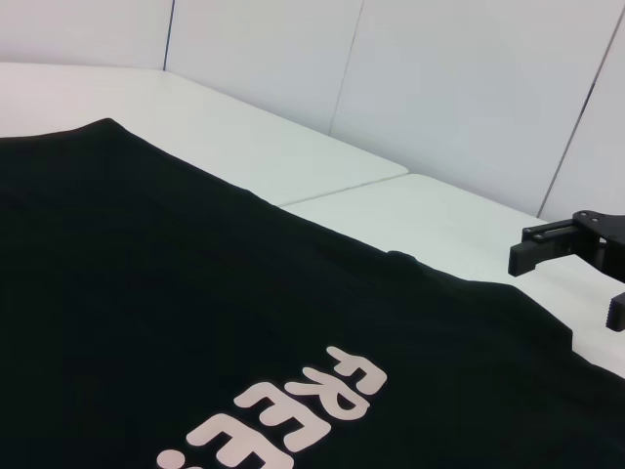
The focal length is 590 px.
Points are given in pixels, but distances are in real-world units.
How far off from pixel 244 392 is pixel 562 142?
628 mm

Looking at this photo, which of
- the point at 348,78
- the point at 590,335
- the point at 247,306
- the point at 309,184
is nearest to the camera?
the point at 247,306

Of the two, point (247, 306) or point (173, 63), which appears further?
point (173, 63)

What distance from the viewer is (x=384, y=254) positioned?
1.798 ft

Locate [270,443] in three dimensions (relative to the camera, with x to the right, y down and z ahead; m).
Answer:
(-0.018, 0.107, 0.311)

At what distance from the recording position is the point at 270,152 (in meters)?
0.801

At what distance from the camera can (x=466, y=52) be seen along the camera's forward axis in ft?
2.739

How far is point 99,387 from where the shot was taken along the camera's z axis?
31.9 centimetres

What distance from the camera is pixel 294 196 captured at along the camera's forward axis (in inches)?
26.23

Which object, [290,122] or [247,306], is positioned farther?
[290,122]

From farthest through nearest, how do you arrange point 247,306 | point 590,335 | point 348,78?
point 348,78, point 590,335, point 247,306

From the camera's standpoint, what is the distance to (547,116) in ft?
2.626

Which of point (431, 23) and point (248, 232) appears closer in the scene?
point (248, 232)

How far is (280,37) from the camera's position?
3.205 ft

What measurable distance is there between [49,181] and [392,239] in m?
0.334

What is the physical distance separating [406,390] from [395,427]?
0.126 ft

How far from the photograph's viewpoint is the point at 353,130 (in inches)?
37.48

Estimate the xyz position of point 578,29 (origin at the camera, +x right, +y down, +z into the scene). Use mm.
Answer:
(345, -264, 761)

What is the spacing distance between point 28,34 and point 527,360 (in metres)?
0.852

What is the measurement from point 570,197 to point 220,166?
47.0cm

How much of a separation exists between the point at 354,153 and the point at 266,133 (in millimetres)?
137

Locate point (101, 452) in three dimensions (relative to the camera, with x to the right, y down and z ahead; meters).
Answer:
(-0.095, 0.101, 0.280)

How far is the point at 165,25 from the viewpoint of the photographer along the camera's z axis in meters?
1.073
